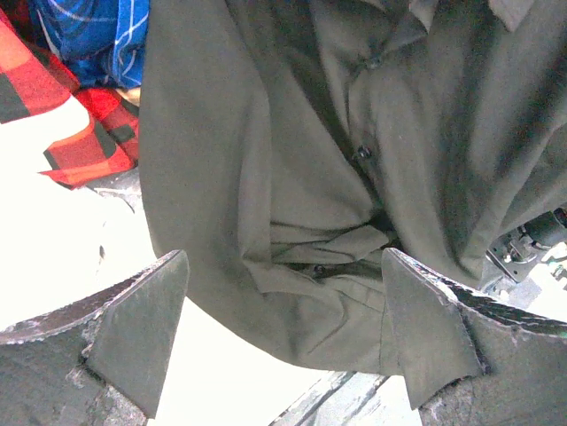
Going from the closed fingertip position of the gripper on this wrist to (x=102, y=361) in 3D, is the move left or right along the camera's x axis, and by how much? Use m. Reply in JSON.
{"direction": "left", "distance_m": 0.041}

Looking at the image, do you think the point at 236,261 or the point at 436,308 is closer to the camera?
the point at 436,308

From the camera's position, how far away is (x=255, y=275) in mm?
337

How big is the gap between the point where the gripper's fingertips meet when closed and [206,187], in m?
0.193

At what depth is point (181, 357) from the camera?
0.344 meters

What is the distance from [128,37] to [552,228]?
556mm

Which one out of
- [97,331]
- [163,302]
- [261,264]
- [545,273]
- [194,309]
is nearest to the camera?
[97,331]

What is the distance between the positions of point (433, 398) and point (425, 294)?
2.9 centimetres

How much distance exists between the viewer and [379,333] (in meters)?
0.411

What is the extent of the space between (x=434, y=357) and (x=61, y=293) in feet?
1.257

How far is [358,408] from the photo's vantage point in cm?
37.2

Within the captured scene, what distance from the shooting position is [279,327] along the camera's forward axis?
1.218ft

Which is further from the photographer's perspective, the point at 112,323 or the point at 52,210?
the point at 52,210

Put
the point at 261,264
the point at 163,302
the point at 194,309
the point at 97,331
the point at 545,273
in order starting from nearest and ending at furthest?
the point at 97,331, the point at 163,302, the point at 261,264, the point at 194,309, the point at 545,273

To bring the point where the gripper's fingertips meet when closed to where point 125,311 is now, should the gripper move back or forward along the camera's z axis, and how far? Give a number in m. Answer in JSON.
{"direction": "back", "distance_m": 0.058}

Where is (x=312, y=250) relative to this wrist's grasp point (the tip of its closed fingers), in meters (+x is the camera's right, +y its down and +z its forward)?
(0.027, 0.021, 0.217)

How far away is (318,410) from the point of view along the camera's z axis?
0.364 metres

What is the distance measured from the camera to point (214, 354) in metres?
0.353

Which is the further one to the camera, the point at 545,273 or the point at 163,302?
the point at 545,273

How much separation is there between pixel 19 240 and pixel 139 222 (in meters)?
0.124

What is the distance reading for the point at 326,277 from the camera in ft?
1.203

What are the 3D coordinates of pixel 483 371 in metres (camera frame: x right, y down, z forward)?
(0.041, 0.034, 0.072)

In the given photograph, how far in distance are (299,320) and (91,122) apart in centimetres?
27.6

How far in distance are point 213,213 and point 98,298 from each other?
9.47 inches

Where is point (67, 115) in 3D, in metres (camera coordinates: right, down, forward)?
(-0.170, -0.074, 0.262)

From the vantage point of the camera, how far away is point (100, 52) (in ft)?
1.155

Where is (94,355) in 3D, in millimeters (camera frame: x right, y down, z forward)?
(-43, 32, 76)
